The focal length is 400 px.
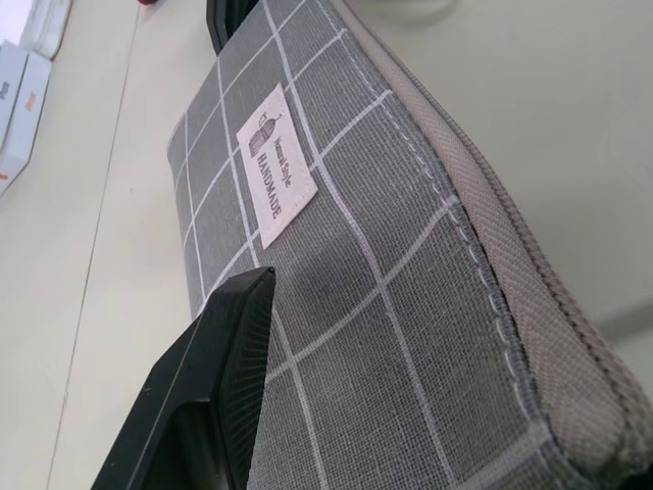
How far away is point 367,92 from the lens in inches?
4.56

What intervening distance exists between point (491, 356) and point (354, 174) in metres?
0.06

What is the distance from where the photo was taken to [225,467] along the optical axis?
0.06 metres

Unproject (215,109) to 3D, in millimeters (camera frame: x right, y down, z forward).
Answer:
(-49, -62, 179)

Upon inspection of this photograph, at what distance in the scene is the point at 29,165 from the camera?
18.53 inches

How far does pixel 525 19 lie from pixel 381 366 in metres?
0.10

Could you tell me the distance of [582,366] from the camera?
63mm

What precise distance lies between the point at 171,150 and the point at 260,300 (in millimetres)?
150

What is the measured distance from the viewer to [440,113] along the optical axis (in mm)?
103

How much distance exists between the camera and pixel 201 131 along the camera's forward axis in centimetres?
18.4

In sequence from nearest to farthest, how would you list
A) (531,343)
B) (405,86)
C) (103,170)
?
1. (531,343)
2. (405,86)
3. (103,170)

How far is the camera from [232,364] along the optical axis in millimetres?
66

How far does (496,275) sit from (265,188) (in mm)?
82

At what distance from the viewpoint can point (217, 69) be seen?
0.616 ft

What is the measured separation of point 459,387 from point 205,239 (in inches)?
4.38

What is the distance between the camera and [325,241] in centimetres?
10.9

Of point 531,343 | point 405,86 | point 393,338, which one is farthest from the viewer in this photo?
point 405,86

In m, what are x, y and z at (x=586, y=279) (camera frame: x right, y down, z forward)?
(0.047, 0.006, 0.072)

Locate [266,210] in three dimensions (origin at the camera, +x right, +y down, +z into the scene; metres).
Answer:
(-0.019, -0.012, 0.131)

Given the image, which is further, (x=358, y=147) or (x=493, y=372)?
(x=358, y=147)

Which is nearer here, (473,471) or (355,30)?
(473,471)
